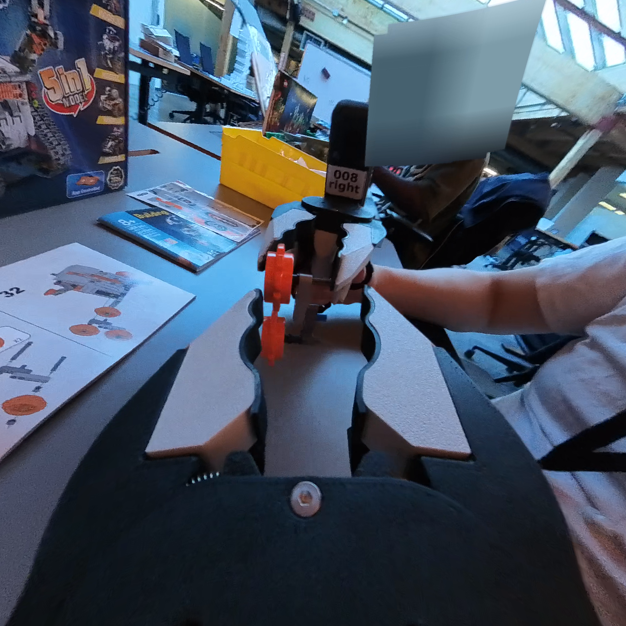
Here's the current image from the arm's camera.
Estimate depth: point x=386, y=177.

97.8 cm

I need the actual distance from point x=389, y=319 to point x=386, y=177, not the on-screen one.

103.7 cm

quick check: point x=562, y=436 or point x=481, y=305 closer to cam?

point x=562, y=436

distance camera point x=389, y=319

10.6 cm

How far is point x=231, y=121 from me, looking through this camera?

412.1 cm

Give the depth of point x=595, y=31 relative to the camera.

441.2 cm

